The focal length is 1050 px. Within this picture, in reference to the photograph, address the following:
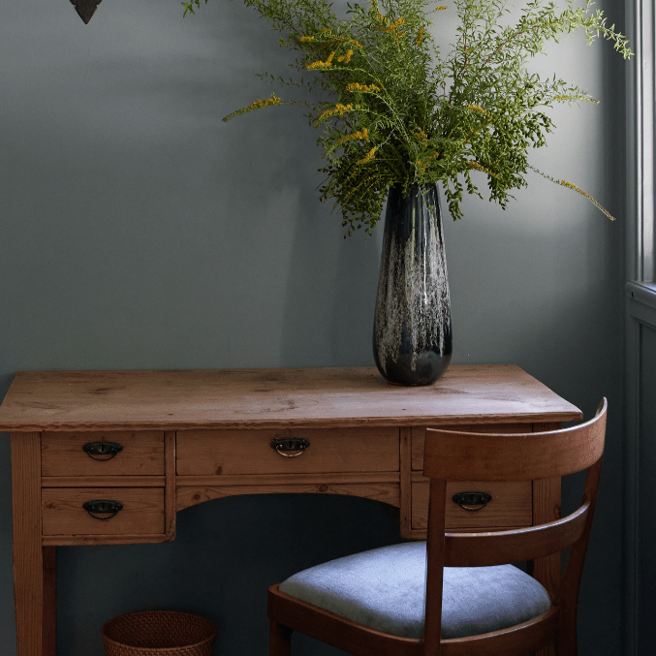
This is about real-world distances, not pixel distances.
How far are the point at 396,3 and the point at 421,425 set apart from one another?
0.95 m

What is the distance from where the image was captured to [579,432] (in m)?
1.82

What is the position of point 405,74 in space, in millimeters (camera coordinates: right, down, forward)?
(162, -530, 2231)

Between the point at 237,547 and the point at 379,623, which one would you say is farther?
the point at 237,547

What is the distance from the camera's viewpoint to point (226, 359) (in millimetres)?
2597

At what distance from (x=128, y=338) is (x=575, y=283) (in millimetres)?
1117

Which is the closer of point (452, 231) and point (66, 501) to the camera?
point (66, 501)

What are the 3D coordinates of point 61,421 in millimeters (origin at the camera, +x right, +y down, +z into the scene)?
(-523, 185, 2051)

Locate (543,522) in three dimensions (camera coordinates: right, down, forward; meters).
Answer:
(0.44, 0.40, 2.16)

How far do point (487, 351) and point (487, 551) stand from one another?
932 mm

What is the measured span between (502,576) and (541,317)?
823 mm

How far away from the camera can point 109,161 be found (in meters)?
2.55

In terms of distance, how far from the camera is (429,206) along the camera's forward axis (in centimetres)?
231

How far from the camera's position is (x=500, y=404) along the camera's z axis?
218 cm

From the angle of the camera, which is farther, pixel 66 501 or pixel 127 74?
pixel 127 74

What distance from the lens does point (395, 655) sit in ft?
6.06

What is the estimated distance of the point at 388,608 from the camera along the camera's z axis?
188 centimetres

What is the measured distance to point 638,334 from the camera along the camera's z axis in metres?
2.54

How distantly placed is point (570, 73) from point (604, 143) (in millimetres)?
191

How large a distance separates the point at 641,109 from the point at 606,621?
127cm

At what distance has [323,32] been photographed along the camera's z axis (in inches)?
89.8
